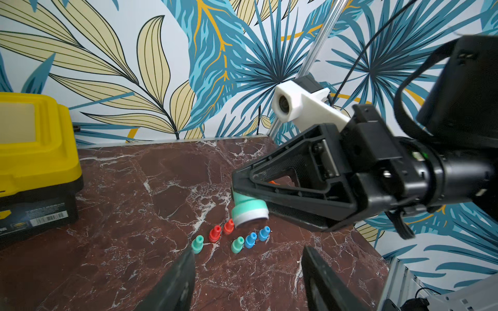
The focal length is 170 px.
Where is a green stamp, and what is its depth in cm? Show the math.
Location: (249, 210)
Endpoints: (232, 209), (263, 200)
Apparent size = √((263 − 232)² + (209 − 200)²) = 32 px
Physical size ≈ 2.3 cm
Distance from the camera = focal length × physical size ÷ apparent size = 170 × 2.3 ÷ 32 = 12.2 cm
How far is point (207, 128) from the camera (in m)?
0.728
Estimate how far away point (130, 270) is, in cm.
32.5
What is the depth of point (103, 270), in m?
0.311
